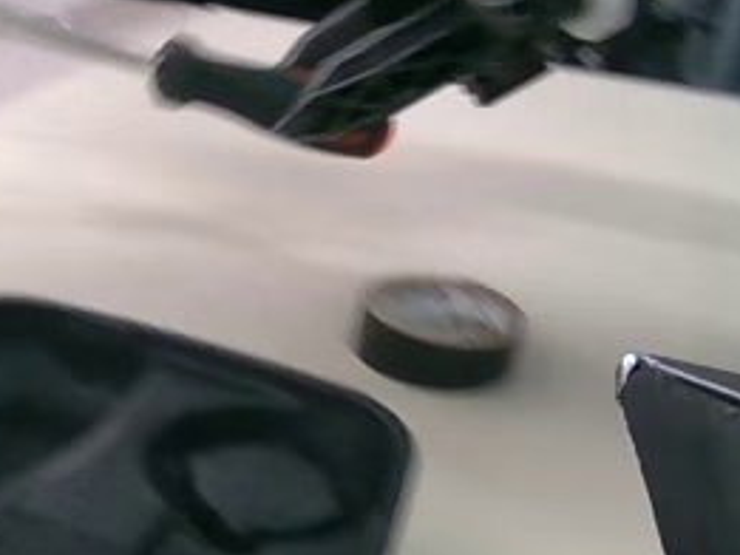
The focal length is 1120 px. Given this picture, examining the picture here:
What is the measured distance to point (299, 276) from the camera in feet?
1.347

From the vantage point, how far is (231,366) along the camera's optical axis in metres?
0.292

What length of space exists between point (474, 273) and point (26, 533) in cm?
24.6

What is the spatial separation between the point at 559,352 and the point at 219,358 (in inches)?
5.50

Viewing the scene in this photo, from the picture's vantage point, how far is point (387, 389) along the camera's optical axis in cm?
35.3

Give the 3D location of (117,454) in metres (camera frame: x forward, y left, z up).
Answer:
(0.251, 0.058, -0.041)

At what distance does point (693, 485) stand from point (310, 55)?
12.50 inches

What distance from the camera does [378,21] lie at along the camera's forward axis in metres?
0.391

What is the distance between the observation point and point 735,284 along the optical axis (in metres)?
0.468

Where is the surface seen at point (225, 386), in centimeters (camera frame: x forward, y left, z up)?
(29.1, 3.8, -2.9)

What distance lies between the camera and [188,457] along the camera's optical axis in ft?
0.872

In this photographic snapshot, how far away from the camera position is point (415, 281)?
38.9 centimetres

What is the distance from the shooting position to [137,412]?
26.9 cm

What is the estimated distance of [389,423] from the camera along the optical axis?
27.6cm

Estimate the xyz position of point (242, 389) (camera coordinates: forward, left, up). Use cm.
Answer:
(29.0, 3.4, -2.9)
